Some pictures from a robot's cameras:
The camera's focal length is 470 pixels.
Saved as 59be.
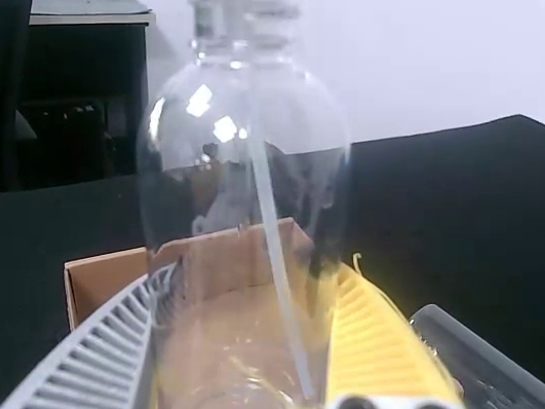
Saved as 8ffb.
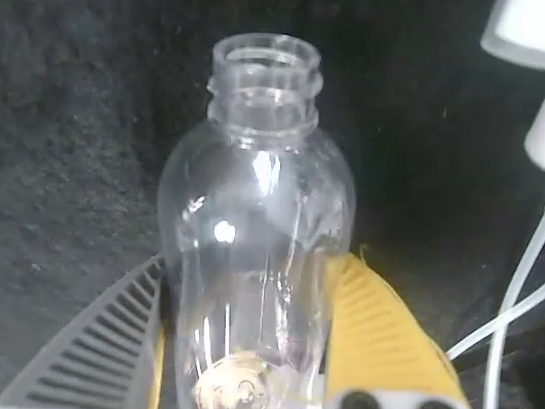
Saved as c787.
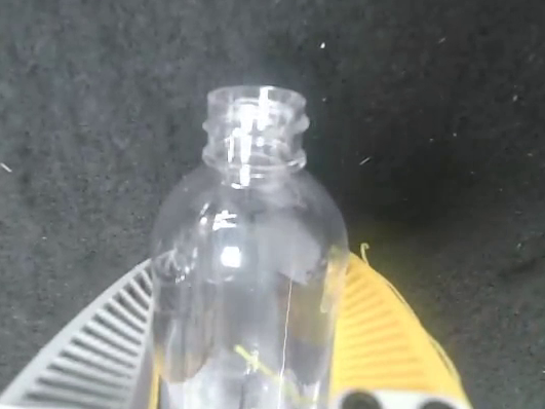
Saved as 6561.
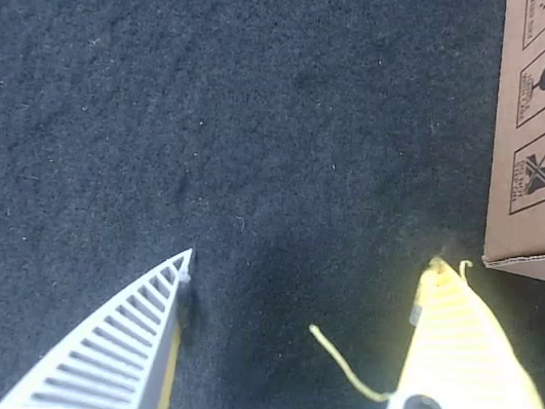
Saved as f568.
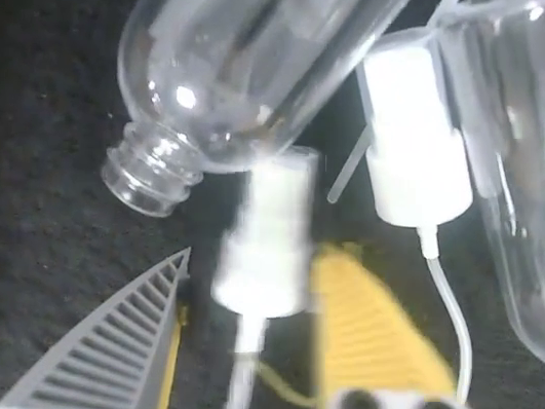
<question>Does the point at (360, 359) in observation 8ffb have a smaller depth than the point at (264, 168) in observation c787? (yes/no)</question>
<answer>no</answer>
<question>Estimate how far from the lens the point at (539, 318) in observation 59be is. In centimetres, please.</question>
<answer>36.0 cm</answer>
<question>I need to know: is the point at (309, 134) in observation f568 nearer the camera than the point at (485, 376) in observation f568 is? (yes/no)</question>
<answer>yes</answer>
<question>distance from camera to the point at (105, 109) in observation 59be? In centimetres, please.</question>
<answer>155.2 cm</answer>
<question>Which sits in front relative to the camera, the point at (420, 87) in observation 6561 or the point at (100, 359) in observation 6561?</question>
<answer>the point at (100, 359) in observation 6561</answer>
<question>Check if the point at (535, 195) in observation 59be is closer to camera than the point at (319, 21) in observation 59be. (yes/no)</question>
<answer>yes</answer>
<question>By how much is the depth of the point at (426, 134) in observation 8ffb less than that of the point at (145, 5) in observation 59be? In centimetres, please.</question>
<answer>143.5 cm</answer>
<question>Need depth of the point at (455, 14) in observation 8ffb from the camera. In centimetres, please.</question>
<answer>10.5 cm</answer>
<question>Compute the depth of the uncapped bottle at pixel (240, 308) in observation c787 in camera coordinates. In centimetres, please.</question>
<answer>9.3 cm</answer>
